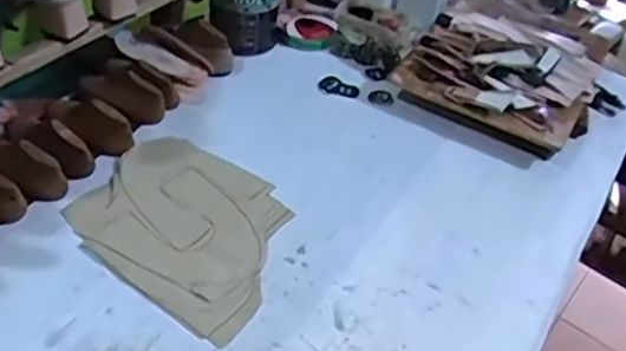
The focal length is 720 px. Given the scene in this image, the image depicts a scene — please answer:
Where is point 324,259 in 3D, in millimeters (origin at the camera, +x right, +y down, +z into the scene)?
(13, 97, 837)

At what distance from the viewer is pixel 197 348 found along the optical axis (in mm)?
729

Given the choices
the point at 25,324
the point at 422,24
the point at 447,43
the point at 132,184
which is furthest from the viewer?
the point at 422,24

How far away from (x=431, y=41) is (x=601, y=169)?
310 mm

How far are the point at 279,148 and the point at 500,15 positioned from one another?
17.35 inches

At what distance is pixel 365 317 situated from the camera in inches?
30.80

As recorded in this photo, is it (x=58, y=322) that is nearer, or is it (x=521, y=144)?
(x=58, y=322)

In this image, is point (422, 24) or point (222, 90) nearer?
point (222, 90)

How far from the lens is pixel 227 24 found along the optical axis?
1.093 metres

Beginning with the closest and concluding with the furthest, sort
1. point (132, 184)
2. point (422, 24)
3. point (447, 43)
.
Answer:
point (132, 184) < point (447, 43) < point (422, 24)

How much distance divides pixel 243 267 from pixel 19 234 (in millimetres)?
263

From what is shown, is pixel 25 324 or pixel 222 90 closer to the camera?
pixel 25 324

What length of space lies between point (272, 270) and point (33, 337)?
0.845 ft

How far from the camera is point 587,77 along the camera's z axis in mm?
1125

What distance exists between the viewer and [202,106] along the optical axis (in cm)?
102.9

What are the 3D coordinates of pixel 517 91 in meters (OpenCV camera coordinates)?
(0.294, -0.120, 1.042)

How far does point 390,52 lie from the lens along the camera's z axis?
113.3cm

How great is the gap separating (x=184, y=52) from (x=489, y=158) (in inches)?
18.43

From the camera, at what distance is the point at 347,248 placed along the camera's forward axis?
0.866 m

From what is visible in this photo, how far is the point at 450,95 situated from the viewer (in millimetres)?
1028

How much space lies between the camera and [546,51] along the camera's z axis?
111.4 centimetres

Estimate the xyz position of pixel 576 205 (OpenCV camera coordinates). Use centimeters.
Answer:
(36.2, 4.0, 100.5)

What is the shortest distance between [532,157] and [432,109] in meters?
0.153
